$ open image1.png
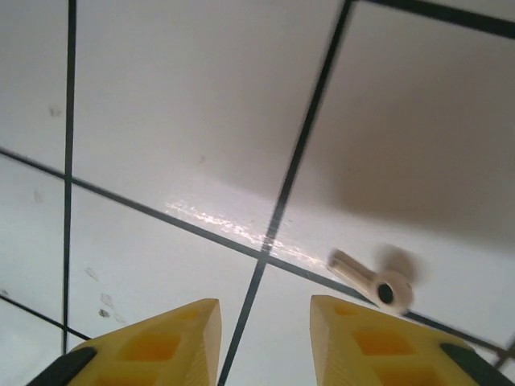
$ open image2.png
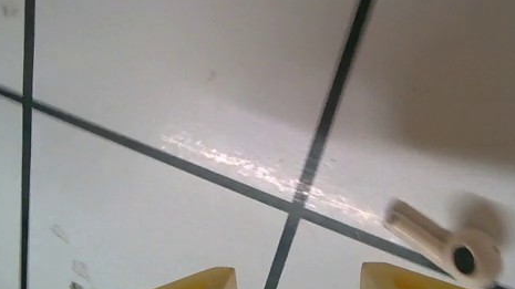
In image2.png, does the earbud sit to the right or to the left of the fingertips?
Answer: Right
